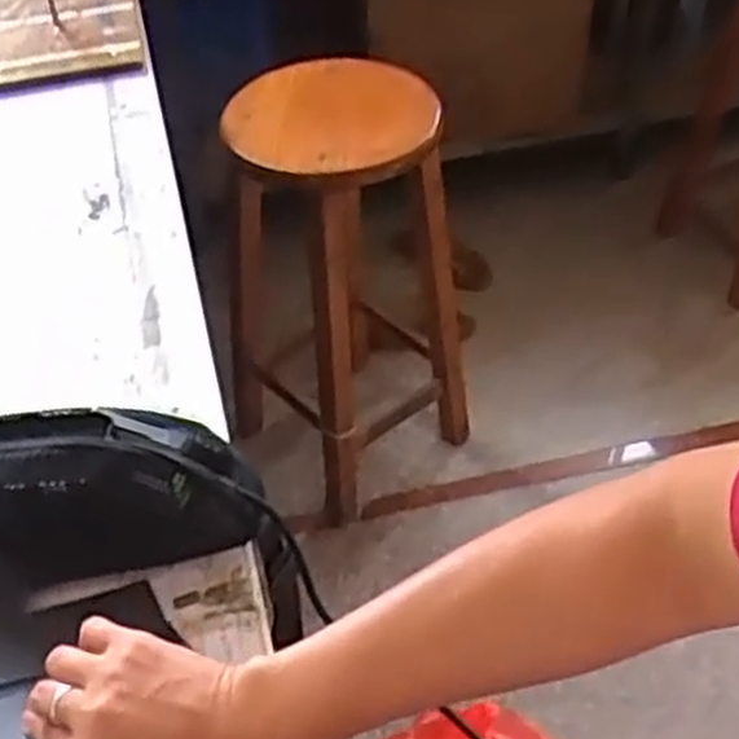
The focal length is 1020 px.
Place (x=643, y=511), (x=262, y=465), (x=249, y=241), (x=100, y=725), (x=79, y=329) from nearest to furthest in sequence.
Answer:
1. (x=643, y=511)
2. (x=100, y=725)
3. (x=79, y=329)
4. (x=249, y=241)
5. (x=262, y=465)

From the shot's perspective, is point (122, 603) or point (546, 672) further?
point (122, 603)

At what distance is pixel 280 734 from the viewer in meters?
0.477

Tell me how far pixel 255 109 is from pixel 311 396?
0.510 metres

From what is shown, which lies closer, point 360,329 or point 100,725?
point 100,725

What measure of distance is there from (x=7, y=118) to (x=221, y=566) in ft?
2.206

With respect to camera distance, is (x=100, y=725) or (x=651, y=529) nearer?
(x=651, y=529)

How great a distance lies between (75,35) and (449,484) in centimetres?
89.3

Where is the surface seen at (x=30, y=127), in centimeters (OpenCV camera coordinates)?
(-36.2, -25.8, 108.5)

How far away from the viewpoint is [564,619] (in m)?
0.441

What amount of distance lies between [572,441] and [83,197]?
1.118 metres

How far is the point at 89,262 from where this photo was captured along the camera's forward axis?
0.904 metres

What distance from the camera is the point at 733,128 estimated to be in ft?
7.431

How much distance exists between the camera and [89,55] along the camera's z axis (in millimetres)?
1143

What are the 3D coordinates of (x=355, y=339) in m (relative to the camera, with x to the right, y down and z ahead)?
(-0.026, -0.052, 1.813)

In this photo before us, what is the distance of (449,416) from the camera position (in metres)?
1.724

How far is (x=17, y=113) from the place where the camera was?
1097 mm

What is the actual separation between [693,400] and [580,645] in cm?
148.9

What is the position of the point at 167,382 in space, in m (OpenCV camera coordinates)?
(-0.156, 0.010, 0.782)

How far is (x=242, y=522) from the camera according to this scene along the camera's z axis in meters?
0.637

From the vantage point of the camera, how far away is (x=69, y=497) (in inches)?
23.99

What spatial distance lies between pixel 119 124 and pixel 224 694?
0.723 meters

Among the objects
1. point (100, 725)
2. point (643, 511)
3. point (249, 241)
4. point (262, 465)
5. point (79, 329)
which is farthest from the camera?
point (262, 465)
